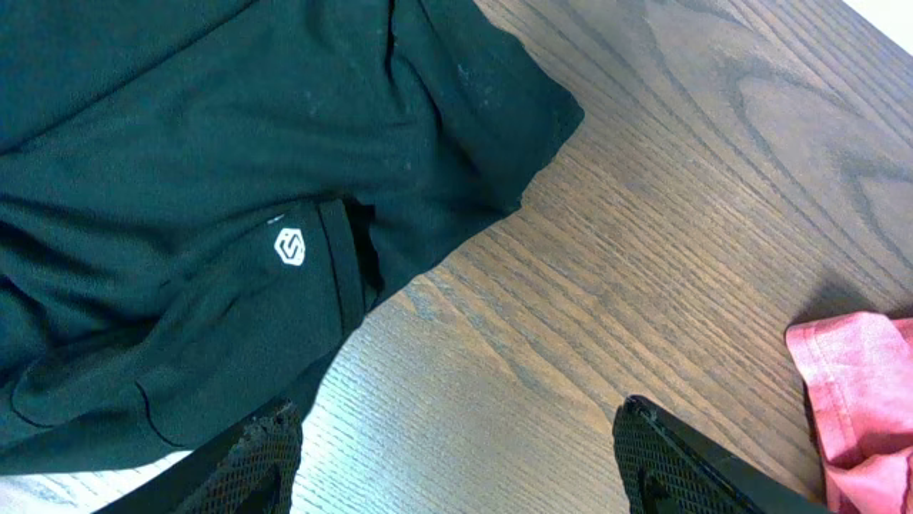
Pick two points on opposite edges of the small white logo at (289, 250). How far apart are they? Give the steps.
Actual size: about 1.8 cm
Edges: (289, 229), (289, 264)
Size in the image = 264 - 229 = 35 px
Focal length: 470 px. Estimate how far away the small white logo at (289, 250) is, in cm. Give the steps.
Depth = focal length * actual size / size in the image = 470 * 1.8 / 35 = 24.2 cm
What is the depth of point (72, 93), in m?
0.248
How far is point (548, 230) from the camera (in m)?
0.290
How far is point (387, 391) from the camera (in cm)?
27.1
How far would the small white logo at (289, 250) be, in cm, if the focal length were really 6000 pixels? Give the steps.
Depth = focal length * actual size / size in the image = 6000 * 1.8 / 35 = 308.6 cm
